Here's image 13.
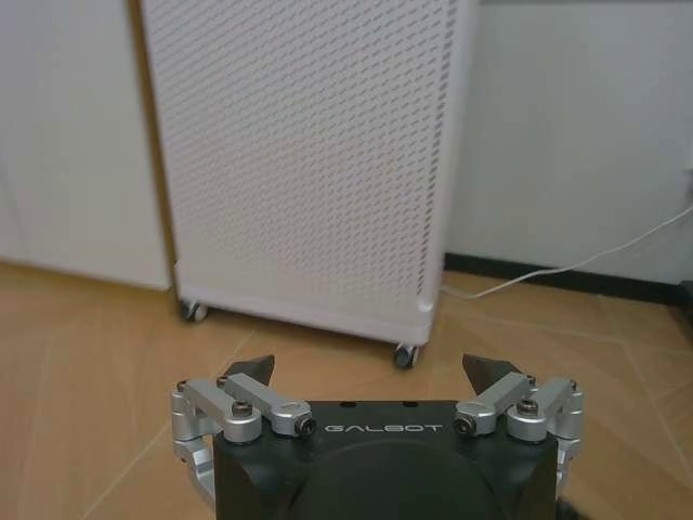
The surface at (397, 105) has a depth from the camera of 0.643 meters.
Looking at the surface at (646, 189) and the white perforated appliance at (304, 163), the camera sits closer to the white perforated appliance at (304, 163).
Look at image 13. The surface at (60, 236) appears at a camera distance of 0.982 meters.
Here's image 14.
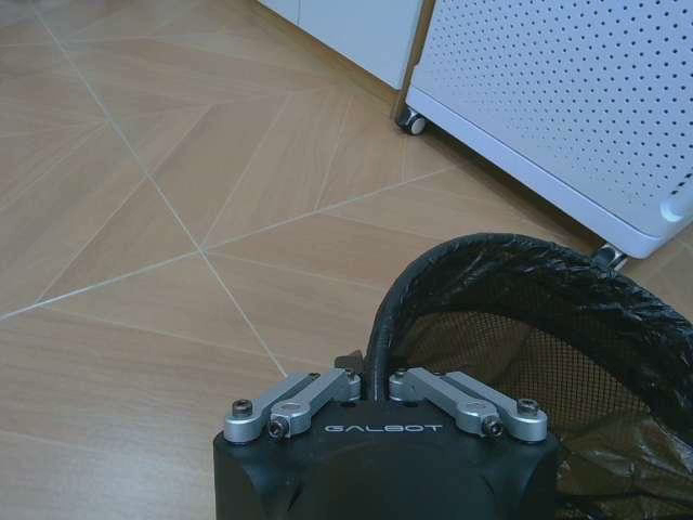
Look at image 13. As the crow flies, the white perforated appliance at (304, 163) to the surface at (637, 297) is 0.928 meters.
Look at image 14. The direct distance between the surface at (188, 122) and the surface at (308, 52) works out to 0.523 meters.
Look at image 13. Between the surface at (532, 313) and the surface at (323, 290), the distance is 0.527 meters.
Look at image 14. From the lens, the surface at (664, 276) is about 0.747 meters away.
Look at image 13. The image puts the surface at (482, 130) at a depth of 1.080 meters.
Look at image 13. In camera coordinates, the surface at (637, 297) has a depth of 1.088 meters.
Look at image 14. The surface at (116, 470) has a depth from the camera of 0.401 meters.
